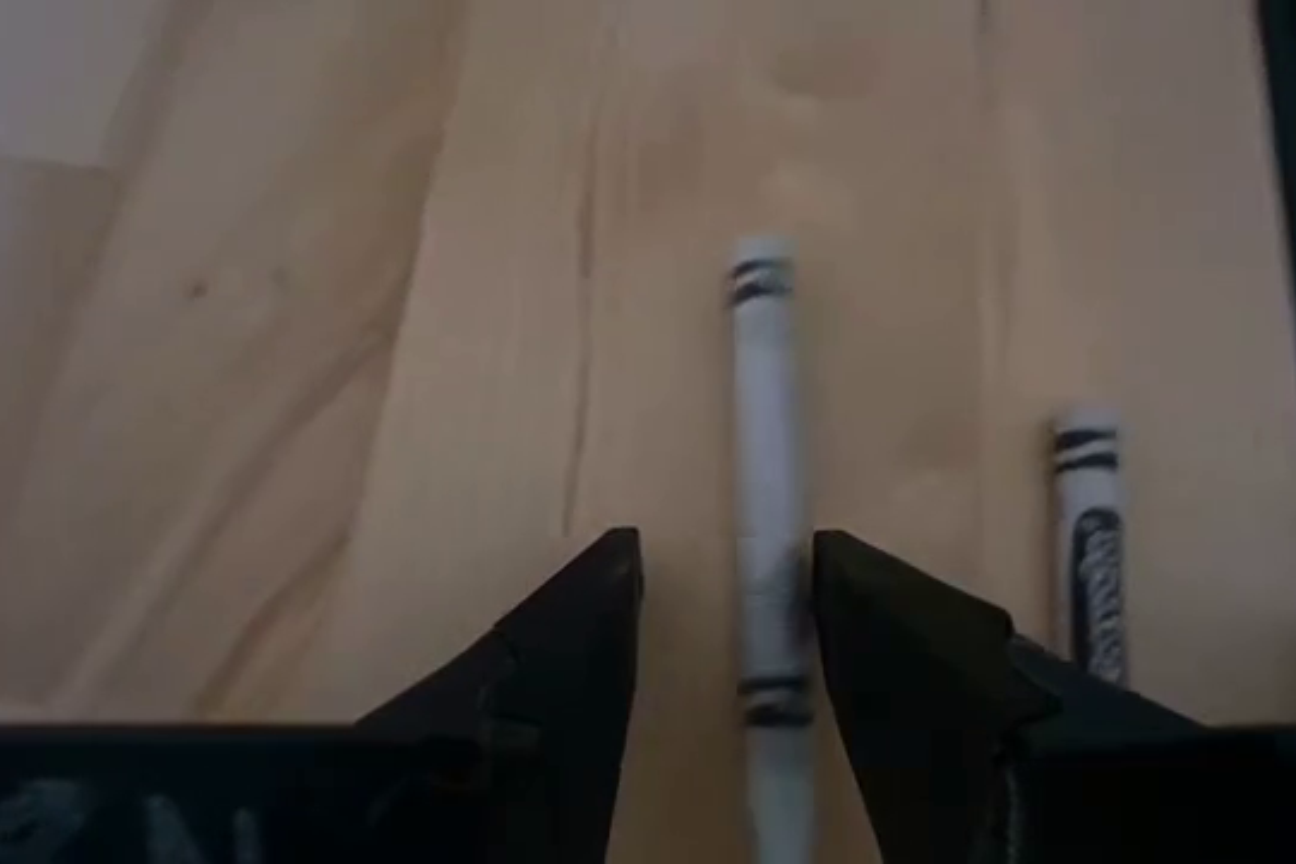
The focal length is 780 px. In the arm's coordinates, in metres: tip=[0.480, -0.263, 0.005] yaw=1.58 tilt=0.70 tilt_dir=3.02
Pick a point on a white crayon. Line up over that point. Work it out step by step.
White crayon: pixel (766, 478)
Where the gripper would land: (737, 574)
Gap right in the picture ≈ 0.003 m
Gap up in the picture ≈ 0.011 m
Picture right, in the arm's axes = (cos(yaw), sin(yaw)) = (cos(1.58), sin(1.58)) = (-0.009, 1.000)
Picture up, in the arm's axes = (-sin(yaw), cos(yaw)) = (-1.000, -0.009)
Move = gap right * picture right + gap up * picture up = 0.003 * (-0.009, 1.000) + 0.011 * (-1.000, -0.009) = (-0.011, 0.003) m
Goal = tip + move = (0.480, -0.263) + (-0.011, 0.003) = (0.469, -0.260) m
Distance to move = sqrt((-0.011)^2 + 0.003^2) = 0.011 m
Lined up before moving (within 0.02 m)? 0.011 < 0.02, so yes
